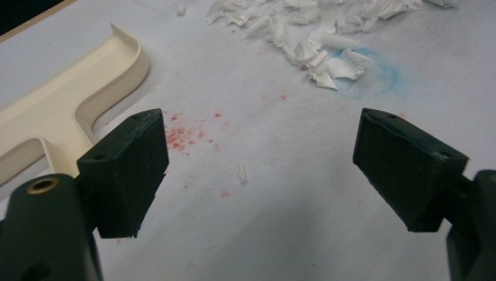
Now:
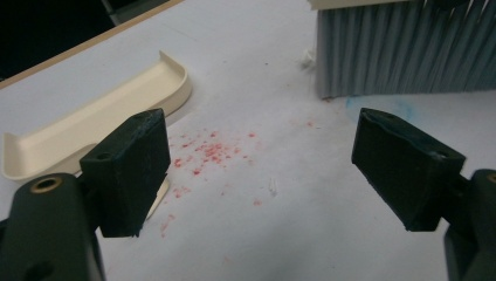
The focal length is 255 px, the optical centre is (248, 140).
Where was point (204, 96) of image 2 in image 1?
[163, 73]
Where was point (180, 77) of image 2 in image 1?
[134, 53]
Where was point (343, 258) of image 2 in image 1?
[324, 253]
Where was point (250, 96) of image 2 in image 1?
[216, 70]
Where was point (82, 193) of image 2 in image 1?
on the gripper
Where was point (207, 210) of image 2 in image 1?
[168, 207]
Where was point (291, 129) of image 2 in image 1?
[263, 105]
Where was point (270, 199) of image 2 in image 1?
[240, 189]
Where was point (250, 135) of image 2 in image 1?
[216, 115]
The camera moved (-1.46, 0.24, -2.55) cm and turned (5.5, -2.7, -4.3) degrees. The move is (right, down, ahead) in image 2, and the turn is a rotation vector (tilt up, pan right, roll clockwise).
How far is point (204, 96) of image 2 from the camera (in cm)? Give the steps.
Same point in image 1: (163, 73)
Lens distortion: small
Corrected for the turn = (163, 73) rotated by (-5.5, 2.7, 4.3) degrees = (182, 94)
Parallax in x = 182 - 204 = -22 px
Pixels from centre = 182 - 248 = -66 px
Depth = (focal length * move right - pixels from centre * move ahead) / parallax = (255 * (-1.46) - (-66) * (-2.55)) / (-22) = (-372.3 - 168.3) / (-22) = -540.6 / (-22) = 24.6 cm
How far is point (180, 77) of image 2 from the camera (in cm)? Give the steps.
Same point in image 1: (134, 53)
Lens distortion: small
Corrected for the turn = (134, 53) rotated by (-5.5, 2.7, 4.3) degrees = (157, 73)
Parallax in x = 157 - 180 = -23 px
Pixels from centre = 157 - 248 = -91 px
Depth = (focal length * move right - pixels from centre * move ahead) / parallax = (255 * (-1.46) - (-91) * (-2.55)) / (-23) = (-372.3 - 232.05) / (-23) = -604.35 / (-23) = 26.3 cm
